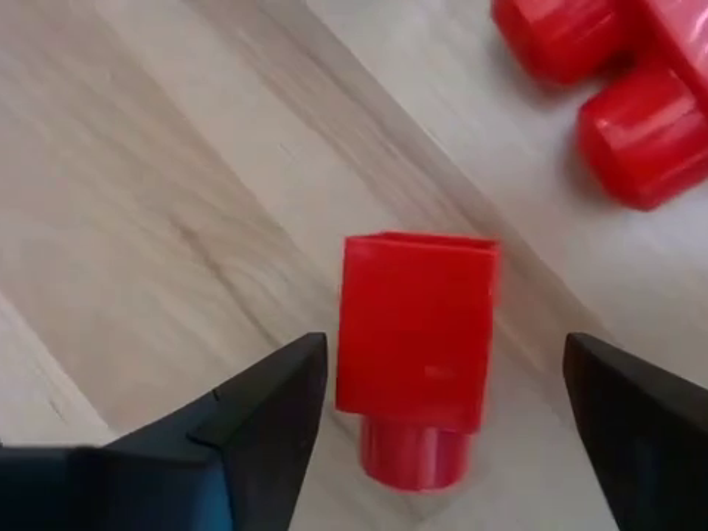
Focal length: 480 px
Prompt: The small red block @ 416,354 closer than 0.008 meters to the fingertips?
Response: No.

